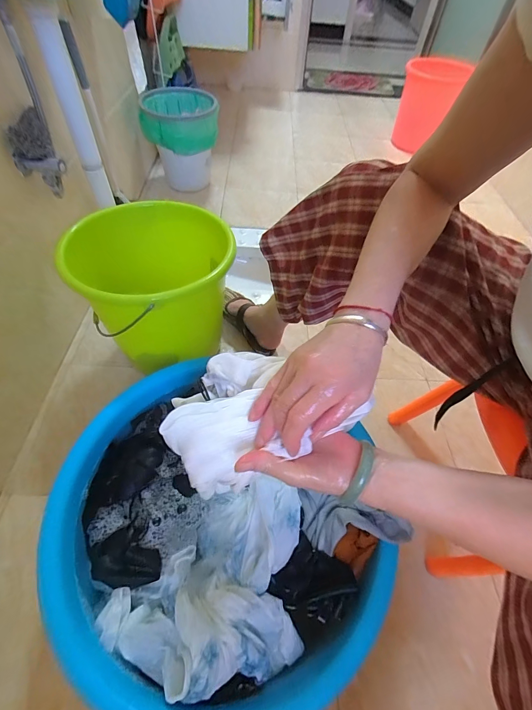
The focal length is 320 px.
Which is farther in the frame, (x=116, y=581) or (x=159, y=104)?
(x=159, y=104)

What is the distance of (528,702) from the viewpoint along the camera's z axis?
0.27m

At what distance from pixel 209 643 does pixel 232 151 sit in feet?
5.37

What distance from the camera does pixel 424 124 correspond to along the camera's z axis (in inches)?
61.13

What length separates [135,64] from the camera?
0.88 meters

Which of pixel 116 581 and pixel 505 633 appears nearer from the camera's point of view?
pixel 505 633

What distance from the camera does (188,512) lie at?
0.49m

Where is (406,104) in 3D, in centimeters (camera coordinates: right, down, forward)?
(67.0, -119.0, 151.9)

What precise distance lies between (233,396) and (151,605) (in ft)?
1.06

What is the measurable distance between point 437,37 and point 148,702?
114.03 inches

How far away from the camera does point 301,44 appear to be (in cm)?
197.7

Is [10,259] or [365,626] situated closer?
[365,626]

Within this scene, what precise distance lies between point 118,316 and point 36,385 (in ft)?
1.14

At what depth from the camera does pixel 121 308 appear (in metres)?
0.52

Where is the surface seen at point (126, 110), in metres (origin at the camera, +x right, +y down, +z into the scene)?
(-0.491, -0.861, 1.128)

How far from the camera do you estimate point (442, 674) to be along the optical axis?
19.80 inches

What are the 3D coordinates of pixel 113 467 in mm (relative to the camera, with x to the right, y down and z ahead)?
(-247, 182, 516)

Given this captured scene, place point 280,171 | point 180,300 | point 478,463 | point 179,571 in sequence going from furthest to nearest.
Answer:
1. point 280,171
2. point 478,463
3. point 180,300
4. point 179,571

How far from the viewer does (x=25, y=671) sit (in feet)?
1.55

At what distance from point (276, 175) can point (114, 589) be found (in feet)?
4.94

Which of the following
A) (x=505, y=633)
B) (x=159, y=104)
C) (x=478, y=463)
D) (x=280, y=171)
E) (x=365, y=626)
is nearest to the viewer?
(x=505, y=633)

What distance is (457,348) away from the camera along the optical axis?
0.47m

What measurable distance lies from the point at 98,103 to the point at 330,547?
4.415 feet
